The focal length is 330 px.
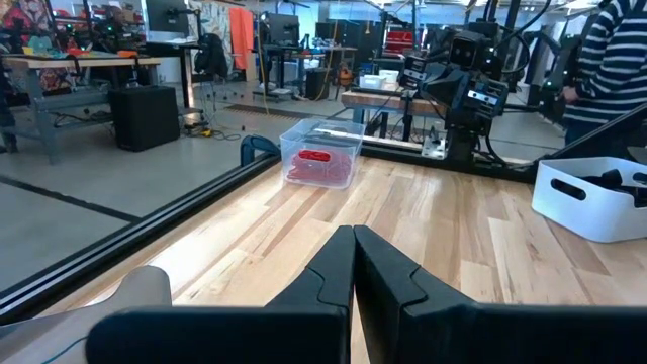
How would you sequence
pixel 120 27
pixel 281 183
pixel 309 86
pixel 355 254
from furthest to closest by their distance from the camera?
pixel 309 86
pixel 120 27
pixel 281 183
pixel 355 254

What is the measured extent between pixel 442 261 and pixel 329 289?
1.236 feet

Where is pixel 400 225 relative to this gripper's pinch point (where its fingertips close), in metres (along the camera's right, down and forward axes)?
(0.099, 0.041, 0.369)

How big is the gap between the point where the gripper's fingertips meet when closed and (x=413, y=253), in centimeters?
33.1

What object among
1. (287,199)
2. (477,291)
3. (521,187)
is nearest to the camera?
(477,291)

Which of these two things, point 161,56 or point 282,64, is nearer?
point 161,56

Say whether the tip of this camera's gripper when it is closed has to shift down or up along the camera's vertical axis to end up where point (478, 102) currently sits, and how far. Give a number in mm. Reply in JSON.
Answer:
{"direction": "up", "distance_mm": 149}

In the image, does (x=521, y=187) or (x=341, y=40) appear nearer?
(x=521, y=187)

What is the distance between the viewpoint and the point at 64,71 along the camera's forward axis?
301.9cm

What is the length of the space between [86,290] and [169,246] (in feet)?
0.311

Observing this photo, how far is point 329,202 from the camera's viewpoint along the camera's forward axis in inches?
21.04

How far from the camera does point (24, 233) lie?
73.35 inches

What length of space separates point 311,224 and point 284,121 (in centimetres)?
427.1

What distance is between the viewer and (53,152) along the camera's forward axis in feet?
9.442

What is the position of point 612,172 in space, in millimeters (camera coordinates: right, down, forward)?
(488, -21, 551)

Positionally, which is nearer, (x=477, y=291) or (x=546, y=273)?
(x=477, y=291)

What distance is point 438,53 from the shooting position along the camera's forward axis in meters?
0.562

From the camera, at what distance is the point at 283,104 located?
5.266 metres

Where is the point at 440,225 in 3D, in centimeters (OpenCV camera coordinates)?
(17.0, 6.1, 48.5)

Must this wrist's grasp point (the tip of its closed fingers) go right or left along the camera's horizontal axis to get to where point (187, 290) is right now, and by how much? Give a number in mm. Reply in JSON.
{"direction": "left", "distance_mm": 150}

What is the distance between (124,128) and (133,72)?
719mm

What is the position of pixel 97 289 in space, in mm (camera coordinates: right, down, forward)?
(-227, 105, 323)

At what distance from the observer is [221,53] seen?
4.642 metres

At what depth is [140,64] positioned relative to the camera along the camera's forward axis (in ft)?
10.509

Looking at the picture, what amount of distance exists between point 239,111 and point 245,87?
1.495 ft

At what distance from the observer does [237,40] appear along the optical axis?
15.696 ft

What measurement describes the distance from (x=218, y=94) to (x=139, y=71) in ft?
5.573
